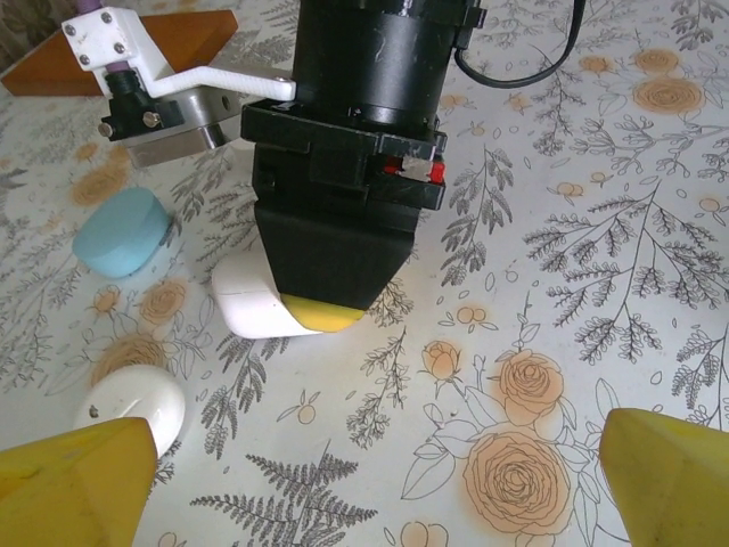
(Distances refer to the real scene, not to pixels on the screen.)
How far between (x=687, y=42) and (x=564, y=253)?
0.21 meters

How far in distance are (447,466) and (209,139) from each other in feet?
0.51

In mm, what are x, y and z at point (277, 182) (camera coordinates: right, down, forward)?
(-33, -33, 162)

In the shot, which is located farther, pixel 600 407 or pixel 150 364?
pixel 150 364

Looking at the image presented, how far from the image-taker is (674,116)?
0.27 meters

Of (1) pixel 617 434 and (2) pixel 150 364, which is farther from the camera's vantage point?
(2) pixel 150 364

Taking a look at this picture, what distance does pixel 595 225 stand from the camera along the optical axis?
23.2cm

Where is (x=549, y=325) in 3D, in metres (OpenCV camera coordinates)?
(0.084, 0.024, 0.204)

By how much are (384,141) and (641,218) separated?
0.554 feet

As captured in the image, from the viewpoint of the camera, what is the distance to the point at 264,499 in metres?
0.18

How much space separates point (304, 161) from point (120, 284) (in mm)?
177

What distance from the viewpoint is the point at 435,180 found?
0.476 feet

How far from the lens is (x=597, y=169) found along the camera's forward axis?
0.26 metres

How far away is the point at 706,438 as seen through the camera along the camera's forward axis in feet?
0.23

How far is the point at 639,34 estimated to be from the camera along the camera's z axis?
0.33 meters

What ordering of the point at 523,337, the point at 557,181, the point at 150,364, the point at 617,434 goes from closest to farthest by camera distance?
the point at 617,434
the point at 523,337
the point at 150,364
the point at 557,181

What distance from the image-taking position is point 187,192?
309 mm

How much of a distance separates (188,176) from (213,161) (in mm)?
21

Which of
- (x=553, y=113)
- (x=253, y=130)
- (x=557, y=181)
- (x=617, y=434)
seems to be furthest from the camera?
(x=553, y=113)

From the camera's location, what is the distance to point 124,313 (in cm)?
25.3

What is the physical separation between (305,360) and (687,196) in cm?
21.7

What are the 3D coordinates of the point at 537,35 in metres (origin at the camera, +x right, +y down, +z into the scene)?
(0.133, -0.188, 0.347)

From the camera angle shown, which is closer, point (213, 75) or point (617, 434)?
point (617, 434)
